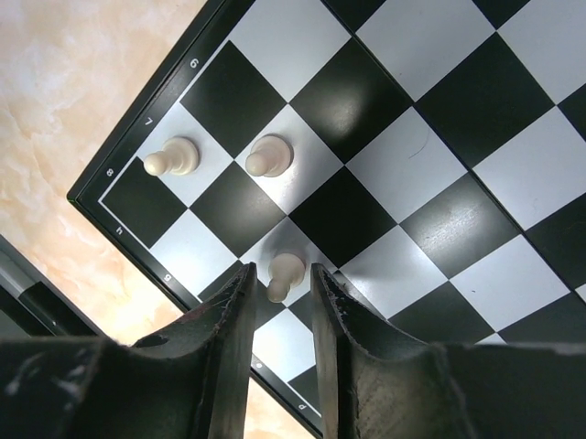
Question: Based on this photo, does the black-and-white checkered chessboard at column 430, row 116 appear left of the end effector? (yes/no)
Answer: No.

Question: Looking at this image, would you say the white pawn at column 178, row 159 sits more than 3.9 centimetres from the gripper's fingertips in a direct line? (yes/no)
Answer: Yes.

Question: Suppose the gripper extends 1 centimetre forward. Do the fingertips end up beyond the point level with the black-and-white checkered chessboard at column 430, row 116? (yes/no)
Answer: No.

